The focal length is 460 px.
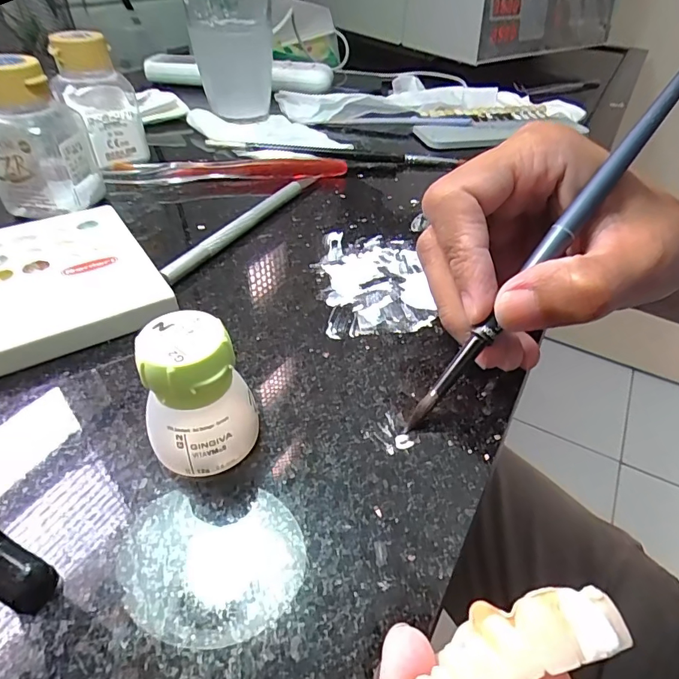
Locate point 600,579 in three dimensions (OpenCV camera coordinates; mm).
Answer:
(209, 192, 356)

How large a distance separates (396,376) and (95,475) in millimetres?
106

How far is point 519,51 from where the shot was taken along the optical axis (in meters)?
0.591

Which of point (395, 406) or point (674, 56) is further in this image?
point (674, 56)

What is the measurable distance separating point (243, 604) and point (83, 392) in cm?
9.5

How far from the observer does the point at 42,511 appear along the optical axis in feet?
0.432

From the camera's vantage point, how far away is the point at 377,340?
0.190m

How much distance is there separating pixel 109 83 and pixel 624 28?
903 millimetres

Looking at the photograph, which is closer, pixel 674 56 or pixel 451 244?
pixel 451 244

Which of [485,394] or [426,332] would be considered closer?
[485,394]

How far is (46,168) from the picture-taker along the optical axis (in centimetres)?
23.8

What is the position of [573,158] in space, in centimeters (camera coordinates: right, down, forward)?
(8.0, -6.2, 15.6)

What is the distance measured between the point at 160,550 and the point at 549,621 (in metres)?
0.097

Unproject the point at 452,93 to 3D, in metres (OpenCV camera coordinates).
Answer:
(0.113, -0.243, 0.456)

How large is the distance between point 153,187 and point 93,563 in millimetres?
236

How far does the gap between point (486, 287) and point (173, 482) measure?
116 millimetres

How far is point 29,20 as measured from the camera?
0.442 m

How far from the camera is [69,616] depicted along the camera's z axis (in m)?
0.112

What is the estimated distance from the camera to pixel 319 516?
13.2 centimetres

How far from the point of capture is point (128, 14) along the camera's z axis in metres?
0.620

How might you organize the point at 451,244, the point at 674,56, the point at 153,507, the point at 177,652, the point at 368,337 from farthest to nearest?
the point at 674,56 > the point at 368,337 > the point at 451,244 > the point at 153,507 > the point at 177,652

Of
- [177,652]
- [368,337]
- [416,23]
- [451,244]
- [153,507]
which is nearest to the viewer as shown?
[177,652]

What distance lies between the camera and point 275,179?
30.2cm
